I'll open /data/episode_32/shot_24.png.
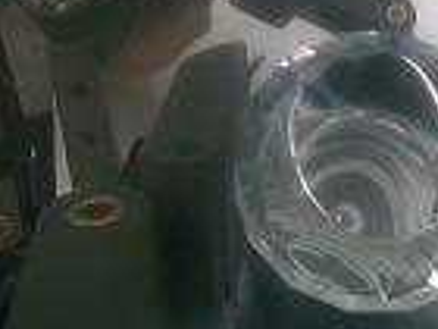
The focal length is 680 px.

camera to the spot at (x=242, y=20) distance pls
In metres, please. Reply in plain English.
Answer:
Depth: 0.294 m.
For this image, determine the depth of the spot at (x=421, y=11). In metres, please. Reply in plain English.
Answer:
About 0.284 m.
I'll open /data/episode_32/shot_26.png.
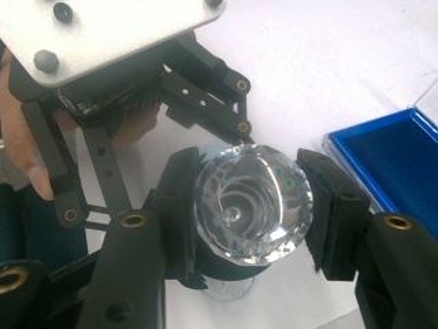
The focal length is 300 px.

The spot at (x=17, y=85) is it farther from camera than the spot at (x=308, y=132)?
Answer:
No.
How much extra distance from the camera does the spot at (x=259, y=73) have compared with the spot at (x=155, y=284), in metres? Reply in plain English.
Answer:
The spot at (x=259, y=73) sits 0.259 m further back.
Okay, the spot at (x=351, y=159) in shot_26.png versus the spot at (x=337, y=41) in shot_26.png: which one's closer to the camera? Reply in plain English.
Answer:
That would be the spot at (x=351, y=159) in shot_26.png.
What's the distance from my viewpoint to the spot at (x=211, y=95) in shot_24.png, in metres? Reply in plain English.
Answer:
That's 0.092 m.
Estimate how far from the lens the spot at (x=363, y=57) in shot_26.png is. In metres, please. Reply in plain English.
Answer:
About 0.319 m.
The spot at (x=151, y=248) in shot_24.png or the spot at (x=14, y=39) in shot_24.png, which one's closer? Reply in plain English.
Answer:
The spot at (x=151, y=248) in shot_24.png.
